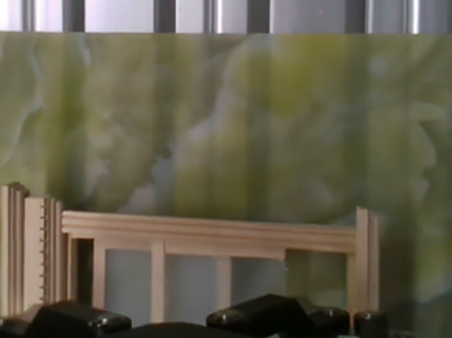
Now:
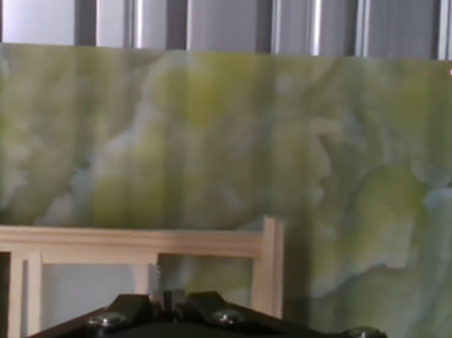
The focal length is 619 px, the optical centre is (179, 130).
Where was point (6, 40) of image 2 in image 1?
[88, 30]
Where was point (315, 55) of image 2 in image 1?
[414, 33]
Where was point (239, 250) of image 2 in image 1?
[330, 245]
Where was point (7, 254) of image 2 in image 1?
[90, 241]
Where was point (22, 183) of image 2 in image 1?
[104, 172]
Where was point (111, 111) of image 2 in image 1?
[193, 99]
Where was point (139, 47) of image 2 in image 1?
[219, 32]
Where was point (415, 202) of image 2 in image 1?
out of view
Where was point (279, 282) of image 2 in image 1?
[374, 280]
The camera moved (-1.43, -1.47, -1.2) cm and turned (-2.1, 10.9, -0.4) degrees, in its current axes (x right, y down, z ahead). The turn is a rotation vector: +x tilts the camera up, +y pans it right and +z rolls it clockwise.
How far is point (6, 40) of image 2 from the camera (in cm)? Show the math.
Match in image 1: (88, 30)
Lens distortion: small
Without the rotation = (88, 30) rotated by (2.1, -10.9, 0.4) degrees = (-38, 0)
Shift in x = -38 - 6 = -44 px
Pixels from centre = -38 - 179 = -217 px
Depth = (focal length * move right - pixels from centre * move ahead) / shift = (619 * (-1.43) - (-217) * (-1.2)) / (-44) = (-885.17 - 260.4) / (-44) = -1145.57 / (-44) = 26.0 cm
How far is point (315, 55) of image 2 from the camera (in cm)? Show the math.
Match in image 1: (414, 33)
Lens distortion: small
Without the rotation = (414, 33) rotated by (2.1, -10.9, 0.4) degrees = (289, 16)
Shift in y = 16 - 55 = -39 px
Pixels from centre = 16 - 130 = -114 px
Depth = (focal length * move down - pixels from centre * move ahead) / shift = (619 * (-1.47) - (-114) * (-1.2)) / (-39) = (-909.93 - 136.8) / (-39) = -1046.73 / (-39) = 26.8 cm
